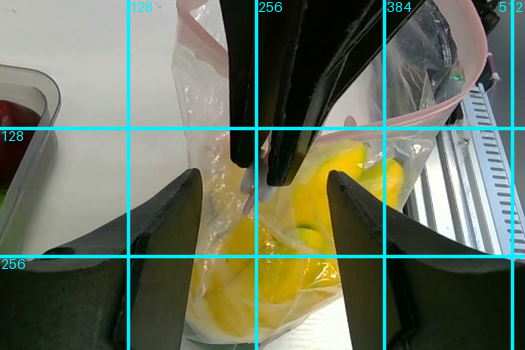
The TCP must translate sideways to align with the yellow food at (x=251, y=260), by 0.9 centimeters left.
